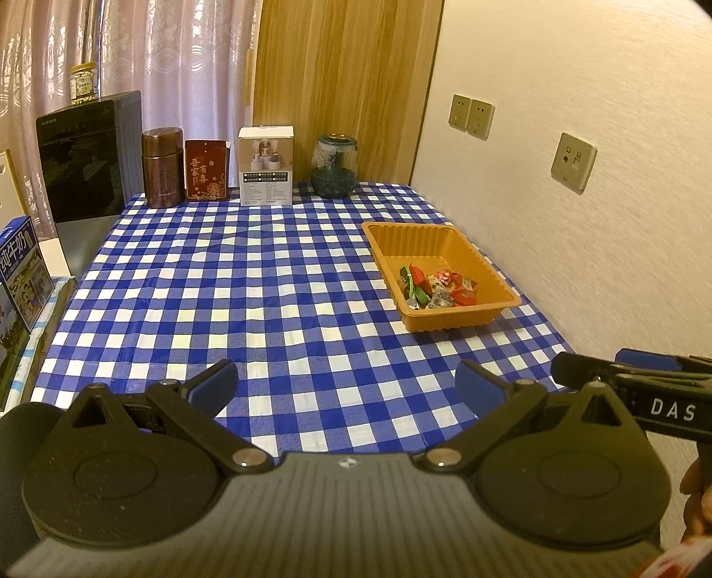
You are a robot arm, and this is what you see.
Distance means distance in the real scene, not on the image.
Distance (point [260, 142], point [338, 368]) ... 55.5 cm
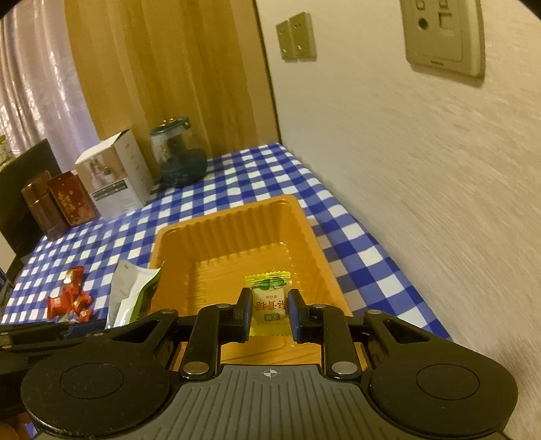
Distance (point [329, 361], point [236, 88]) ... 69.2 cm
